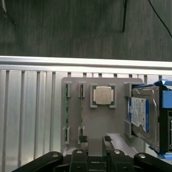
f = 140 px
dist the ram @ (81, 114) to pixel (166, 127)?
They're about 19.2 cm apart.
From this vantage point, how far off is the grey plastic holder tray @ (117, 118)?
Looks like 35.5 cm.
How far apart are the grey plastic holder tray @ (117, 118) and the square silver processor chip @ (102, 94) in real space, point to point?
~7.3 cm
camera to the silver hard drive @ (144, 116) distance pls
Its depth is about 25.6 cm.
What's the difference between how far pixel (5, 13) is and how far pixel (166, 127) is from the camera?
Something like 85.7 cm.
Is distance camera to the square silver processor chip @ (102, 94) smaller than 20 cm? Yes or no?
No
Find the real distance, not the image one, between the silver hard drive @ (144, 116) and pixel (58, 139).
roughly 21.8 cm
